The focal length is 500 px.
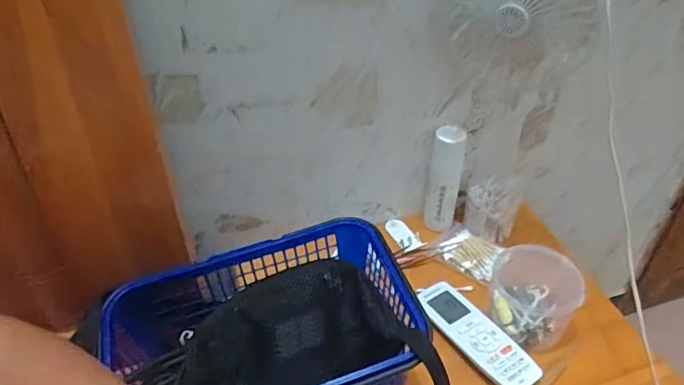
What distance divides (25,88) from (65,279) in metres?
0.181

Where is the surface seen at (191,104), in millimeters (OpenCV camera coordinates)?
(-157, -93, 535)

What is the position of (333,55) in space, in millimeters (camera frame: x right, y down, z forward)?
(-9, -149, 553)

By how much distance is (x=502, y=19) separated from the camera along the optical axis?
18.70 inches

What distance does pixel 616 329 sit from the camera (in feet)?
1.907

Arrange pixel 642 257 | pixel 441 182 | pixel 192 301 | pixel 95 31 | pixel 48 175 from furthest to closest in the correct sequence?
pixel 642 257
pixel 441 182
pixel 192 301
pixel 48 175
pixel 95 31

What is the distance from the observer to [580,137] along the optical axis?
720 millimetres

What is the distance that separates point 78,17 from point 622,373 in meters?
0.626

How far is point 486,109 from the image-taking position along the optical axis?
64.2cm

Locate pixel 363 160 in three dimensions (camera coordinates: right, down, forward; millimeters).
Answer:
(28, -41, 631)

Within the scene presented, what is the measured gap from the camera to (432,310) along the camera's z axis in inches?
22.86

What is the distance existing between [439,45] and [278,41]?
0.177 m

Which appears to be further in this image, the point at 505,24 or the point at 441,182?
the point at 441,182

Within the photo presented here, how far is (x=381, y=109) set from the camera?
59.8 centimetres

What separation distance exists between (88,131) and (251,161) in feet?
0.630

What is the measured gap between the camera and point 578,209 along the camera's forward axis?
822 millimetres

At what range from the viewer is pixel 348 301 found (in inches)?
18.55

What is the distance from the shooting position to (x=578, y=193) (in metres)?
0.794

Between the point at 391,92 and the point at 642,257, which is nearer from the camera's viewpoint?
the point at 391,92

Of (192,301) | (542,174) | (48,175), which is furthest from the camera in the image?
(542,174)

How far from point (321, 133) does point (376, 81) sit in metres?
0.089

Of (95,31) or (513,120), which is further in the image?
(513,120)

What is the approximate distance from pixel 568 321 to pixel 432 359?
245 mm
